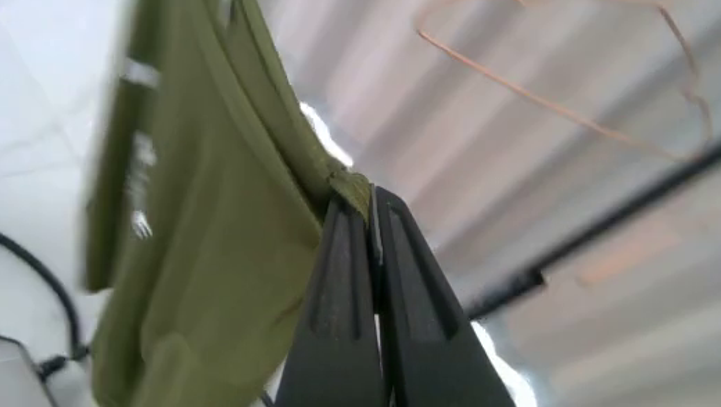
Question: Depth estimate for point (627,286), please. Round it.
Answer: Somewhere near 119 cm.

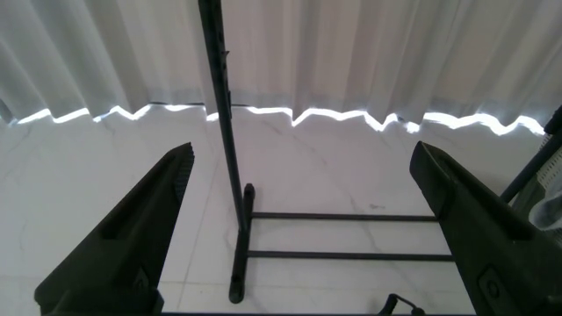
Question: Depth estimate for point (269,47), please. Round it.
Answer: Somewhere near 120 cm.

